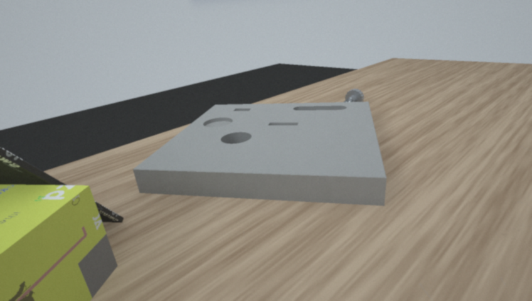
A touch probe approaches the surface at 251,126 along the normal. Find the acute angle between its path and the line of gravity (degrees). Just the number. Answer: 0
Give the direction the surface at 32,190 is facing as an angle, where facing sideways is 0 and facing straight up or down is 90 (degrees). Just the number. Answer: 90
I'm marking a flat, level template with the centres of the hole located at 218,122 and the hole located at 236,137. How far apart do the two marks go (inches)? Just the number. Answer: 2.2
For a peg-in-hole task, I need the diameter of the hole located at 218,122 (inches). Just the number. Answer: 1.3
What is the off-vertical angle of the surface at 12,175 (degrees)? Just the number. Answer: 36
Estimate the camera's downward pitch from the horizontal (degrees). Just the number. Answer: 24
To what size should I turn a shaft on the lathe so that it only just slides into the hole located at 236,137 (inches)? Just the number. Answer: 1.2
